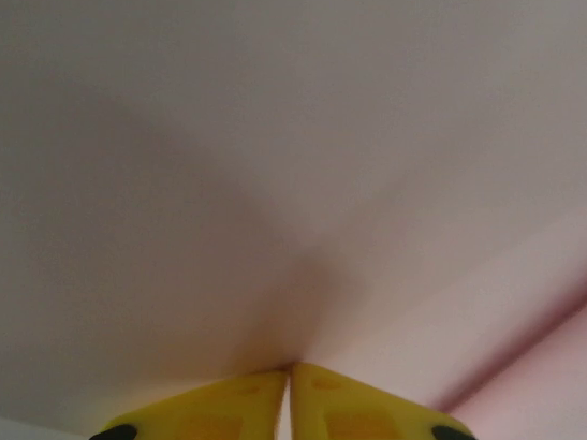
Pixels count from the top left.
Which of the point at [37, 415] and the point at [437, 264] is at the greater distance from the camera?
the point at [437, 264]
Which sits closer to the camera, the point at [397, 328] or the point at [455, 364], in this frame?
the point at [397, 328]
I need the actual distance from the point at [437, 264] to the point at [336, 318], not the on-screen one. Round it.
approx. 1 inch
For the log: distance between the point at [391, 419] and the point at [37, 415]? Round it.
approx. 2 inches
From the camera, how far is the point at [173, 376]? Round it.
approx. 3 inches
